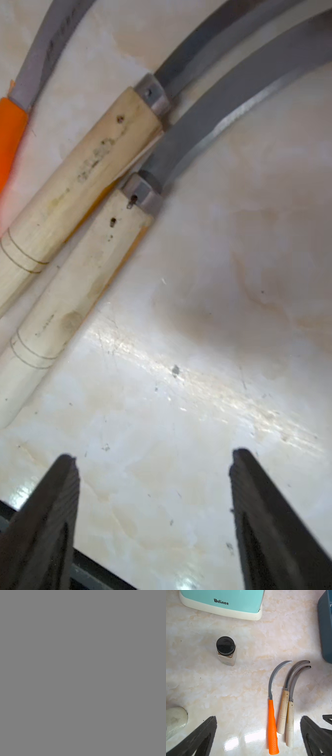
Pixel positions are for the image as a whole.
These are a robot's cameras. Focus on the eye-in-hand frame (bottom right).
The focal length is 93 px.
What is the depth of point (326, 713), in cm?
35.6
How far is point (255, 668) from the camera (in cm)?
32.9
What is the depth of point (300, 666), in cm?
36.9
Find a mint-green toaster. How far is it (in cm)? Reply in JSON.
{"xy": [222, 607], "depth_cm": 30.5}
